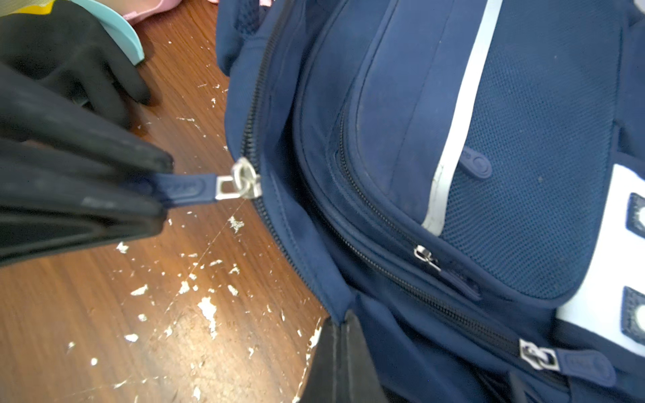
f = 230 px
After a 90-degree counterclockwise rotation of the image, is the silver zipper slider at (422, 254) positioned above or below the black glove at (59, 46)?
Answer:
above
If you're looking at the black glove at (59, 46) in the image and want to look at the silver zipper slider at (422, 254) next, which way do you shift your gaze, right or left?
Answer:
right
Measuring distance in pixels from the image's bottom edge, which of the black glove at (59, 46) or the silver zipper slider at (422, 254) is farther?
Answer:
the black glove
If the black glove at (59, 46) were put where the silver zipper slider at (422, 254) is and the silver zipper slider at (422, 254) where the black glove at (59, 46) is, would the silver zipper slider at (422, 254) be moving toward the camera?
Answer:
no
